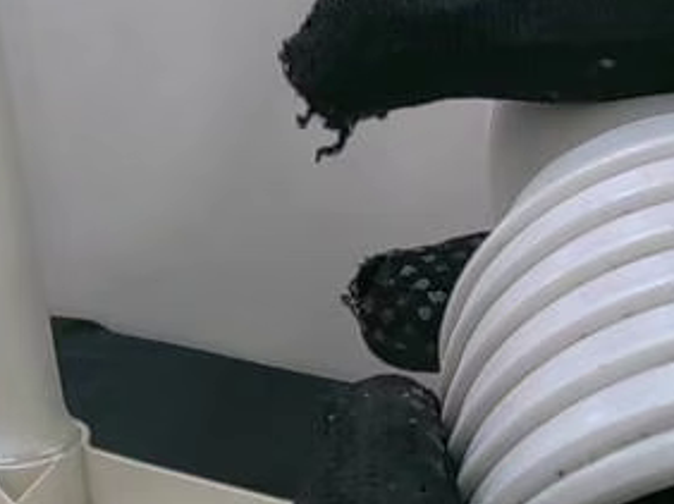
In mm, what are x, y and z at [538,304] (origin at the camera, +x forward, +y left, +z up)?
(79, -17, -4)

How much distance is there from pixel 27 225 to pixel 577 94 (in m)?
0.375

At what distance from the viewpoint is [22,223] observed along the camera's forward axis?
0.438 meters

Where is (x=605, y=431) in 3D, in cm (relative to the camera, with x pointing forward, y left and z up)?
(6.2, -1.8, -1.2)

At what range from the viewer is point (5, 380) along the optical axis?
44.4 cm

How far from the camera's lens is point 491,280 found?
0.294 ft

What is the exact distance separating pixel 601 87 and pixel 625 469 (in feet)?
0.176

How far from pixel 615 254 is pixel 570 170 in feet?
0.062

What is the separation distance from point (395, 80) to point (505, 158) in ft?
0.059

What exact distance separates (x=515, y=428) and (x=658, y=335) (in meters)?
0.012

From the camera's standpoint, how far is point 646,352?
65 mm

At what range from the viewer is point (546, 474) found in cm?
6.4

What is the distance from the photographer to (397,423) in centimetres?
7.8

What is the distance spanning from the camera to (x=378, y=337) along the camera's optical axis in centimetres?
15.1

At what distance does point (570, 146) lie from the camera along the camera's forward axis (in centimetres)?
10.3

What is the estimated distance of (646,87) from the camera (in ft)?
0.334

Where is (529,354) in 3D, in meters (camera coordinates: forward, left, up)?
(0.074, -0.015, -0.008)
